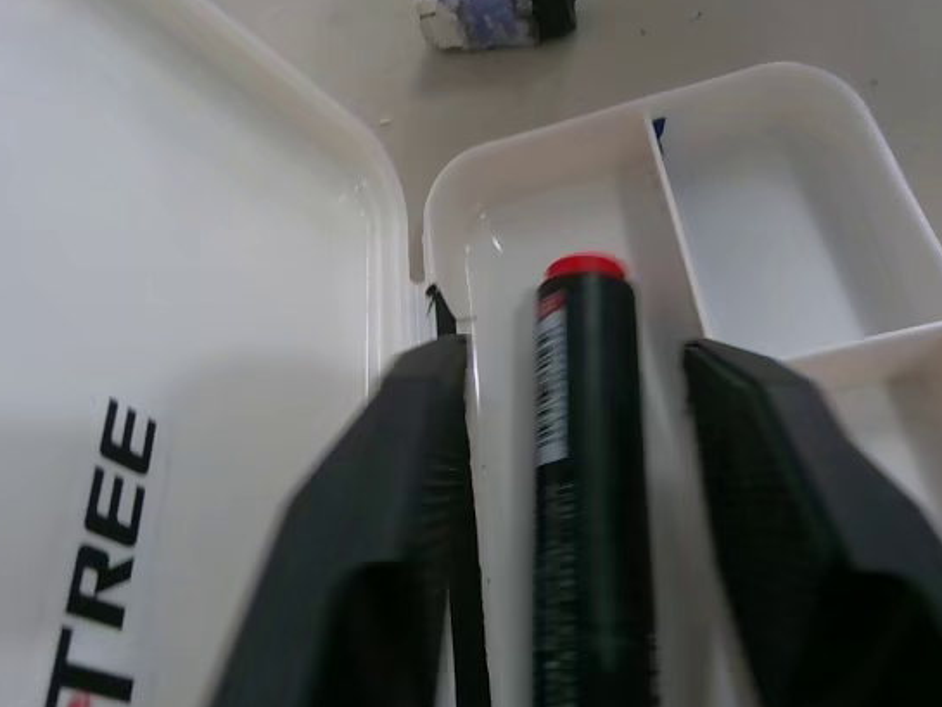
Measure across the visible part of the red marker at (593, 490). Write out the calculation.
Physical size ≈ 1.8 cm
Edge pixels: (534, 490), (645, 490)
Size in the image = 645 − 534 = 111 px
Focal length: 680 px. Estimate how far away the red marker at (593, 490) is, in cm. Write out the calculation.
Distance = focal length × physical size / size in the image = 680 × 1.8 / 111 = 11.0 cm
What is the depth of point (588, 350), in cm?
12.2
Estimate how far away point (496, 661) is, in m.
0.11
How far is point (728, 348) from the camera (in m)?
0.11
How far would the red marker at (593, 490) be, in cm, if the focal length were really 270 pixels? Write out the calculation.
Distance = focal length × physical size / size in the image = 270 × 1.8 / 111 = 4.4 cm
